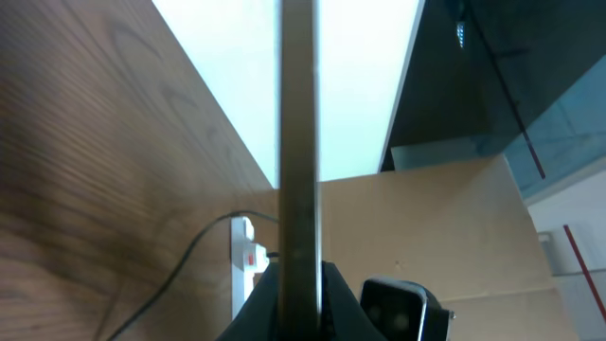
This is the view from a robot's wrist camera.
Which would the camera see as farther away: the spot at (x=286, y=107) or the spot at (x=359, y=260)? -> the spot at (x=359, y=260)
I'd like the distance from the camera to the spot at (x=306, y=181). -> 2.6 inches
Depth estimate for the spot at (x=267, y=201), please. -> 37.2 inches
Estimate how far from the lens the spot at (x=377, y=67) is. -> 21.6 inches
Need depth of the spot at (x=171, y=227) from the camera. -> 14.4 inches
Find the distance between the spot at (x=336, y=190) and the camera. -> 40.8 inches
